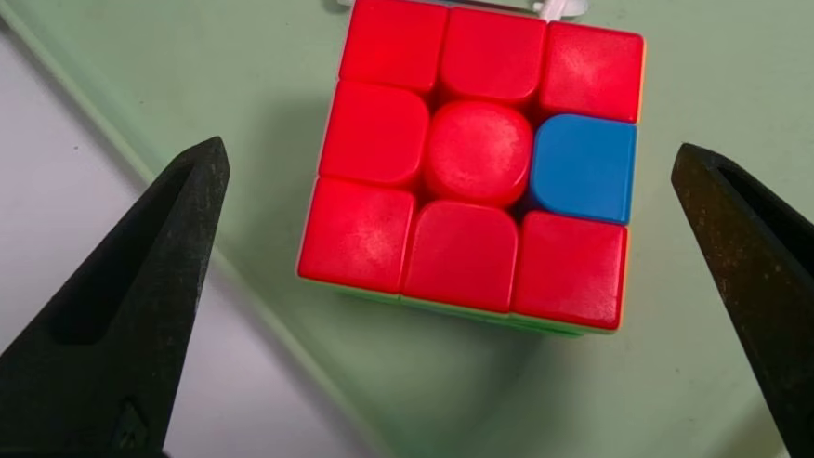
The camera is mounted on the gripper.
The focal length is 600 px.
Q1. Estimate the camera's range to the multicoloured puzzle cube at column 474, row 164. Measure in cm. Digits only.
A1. 10.4

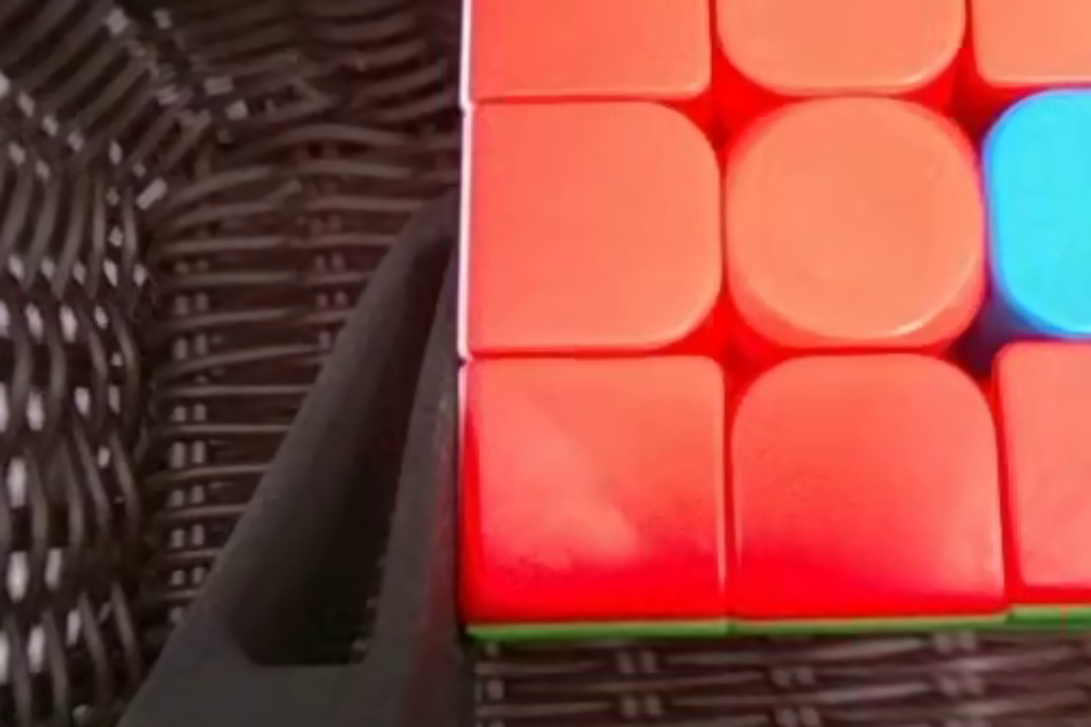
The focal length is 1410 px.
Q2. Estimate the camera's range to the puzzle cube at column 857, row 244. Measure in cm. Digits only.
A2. 10.7

